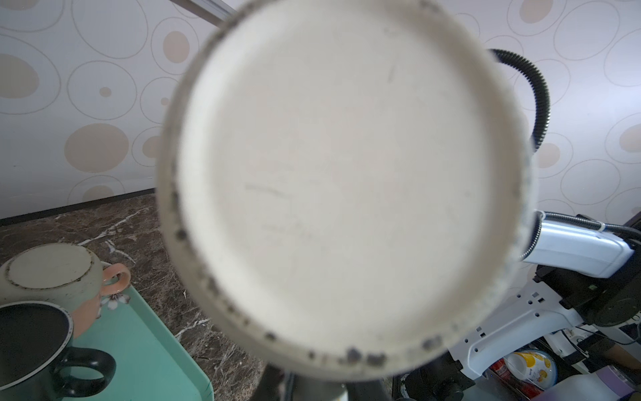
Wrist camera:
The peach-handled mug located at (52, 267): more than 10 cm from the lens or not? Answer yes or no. yes
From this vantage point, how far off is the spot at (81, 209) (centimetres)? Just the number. 44.4
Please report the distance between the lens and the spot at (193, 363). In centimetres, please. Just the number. 32.6
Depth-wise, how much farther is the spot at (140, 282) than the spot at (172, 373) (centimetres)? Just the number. 7.4
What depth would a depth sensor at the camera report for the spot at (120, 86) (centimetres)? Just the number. 42.3
